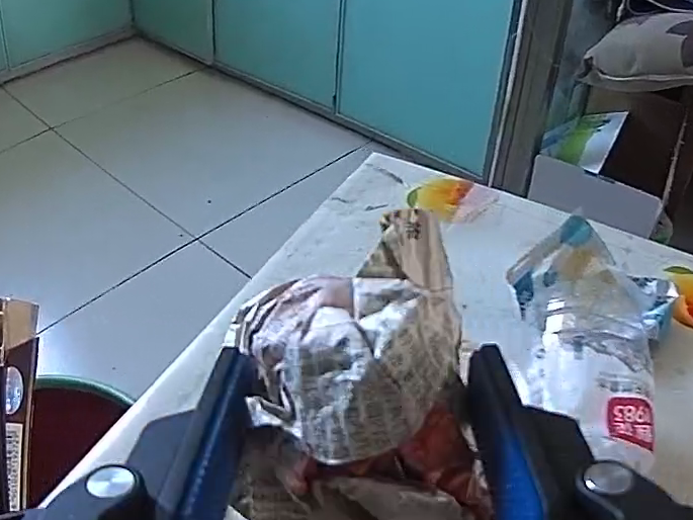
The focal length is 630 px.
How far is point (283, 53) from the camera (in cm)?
140.3
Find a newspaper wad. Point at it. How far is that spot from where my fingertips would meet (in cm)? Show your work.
Where the fingertips would meet: pixel (366, 376), depth ≈ 12.9 cm
Newspaper wad: pixel (356, 453), depth ≈ 9.6 cm
Ahead = object depth − fingertip depth = 9.6 − 12.9 = -3.3 cm
Right of the fingertips ≈ -0.2 cm
Down from the fingertips ≈ 0.4 cm
Distance = √(ahead² + right² + down²) = √((-3.3)² + (-0.2)² + 0.4²) = 3.3 cm
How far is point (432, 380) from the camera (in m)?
0.10
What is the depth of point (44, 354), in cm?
82.1
